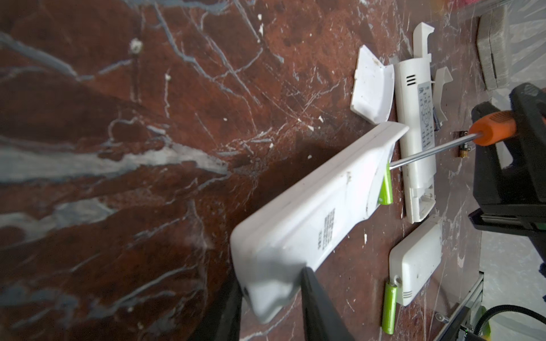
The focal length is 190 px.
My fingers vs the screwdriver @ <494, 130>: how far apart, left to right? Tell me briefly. Looks like 16.9 cm to the right.
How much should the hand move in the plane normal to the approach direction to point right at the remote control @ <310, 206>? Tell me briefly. You'd move 1.8 cm to the right and 3.5 cm up.
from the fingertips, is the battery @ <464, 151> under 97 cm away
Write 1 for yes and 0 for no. 1
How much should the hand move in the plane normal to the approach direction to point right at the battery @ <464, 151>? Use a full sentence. It's 33.6 cm to the right and 3.3 cm down in the gripper's frame.
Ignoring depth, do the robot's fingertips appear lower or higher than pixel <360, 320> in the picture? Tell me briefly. The robot's fingertips are higher in the picture.
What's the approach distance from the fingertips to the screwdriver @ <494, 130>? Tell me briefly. Still 7.8 cm.
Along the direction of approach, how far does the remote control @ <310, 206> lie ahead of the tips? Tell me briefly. About 0.9 cm.
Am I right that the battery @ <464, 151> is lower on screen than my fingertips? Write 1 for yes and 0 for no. 0.
